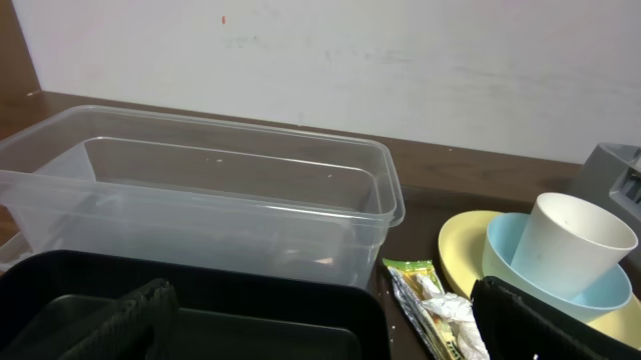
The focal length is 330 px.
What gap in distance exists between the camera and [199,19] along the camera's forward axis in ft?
1.729

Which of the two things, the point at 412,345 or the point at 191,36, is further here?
the point at 191,36

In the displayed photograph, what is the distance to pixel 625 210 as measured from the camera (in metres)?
0.382

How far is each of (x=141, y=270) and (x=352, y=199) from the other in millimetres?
218

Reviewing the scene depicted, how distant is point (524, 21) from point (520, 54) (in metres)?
0.049

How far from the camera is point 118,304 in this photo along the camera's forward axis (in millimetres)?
71

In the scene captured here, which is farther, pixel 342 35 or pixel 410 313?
pixel 342 35

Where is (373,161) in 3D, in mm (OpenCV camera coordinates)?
(51, -20, 334)

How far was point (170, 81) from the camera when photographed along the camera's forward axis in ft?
1.916

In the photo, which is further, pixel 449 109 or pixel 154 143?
pixel 449 109

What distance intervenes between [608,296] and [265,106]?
1.740 ft

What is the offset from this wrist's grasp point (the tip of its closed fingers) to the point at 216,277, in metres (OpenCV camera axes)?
(-0.081, 0.041, 0.154)

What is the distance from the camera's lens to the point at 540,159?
0.614 metres

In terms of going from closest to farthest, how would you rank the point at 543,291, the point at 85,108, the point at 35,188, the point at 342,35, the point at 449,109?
the point at 35,188, the point at 543,291, the point at 85,108, the point at 342,35, the point at 449,109

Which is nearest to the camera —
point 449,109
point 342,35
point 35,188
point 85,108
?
point 35,188

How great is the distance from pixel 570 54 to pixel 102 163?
685mm

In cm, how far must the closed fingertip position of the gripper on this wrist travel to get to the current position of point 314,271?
17.8

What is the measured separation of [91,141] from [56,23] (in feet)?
1.247

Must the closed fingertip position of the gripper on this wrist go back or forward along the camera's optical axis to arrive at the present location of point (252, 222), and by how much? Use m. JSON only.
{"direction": "forward", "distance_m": 0.139}

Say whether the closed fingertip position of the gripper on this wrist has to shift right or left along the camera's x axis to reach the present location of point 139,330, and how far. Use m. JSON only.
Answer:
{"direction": "left", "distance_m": 0.041}

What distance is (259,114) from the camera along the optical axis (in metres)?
0.607

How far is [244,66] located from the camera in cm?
56.2

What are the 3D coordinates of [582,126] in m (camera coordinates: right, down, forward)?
(0.467, -0.098, 0.579)

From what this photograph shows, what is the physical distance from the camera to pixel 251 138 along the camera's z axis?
13.15 inches

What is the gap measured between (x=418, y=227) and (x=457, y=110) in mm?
291

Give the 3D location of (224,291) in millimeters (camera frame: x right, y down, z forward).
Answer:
(-77, 87, 254)

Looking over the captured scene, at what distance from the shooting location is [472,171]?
0.539 meters
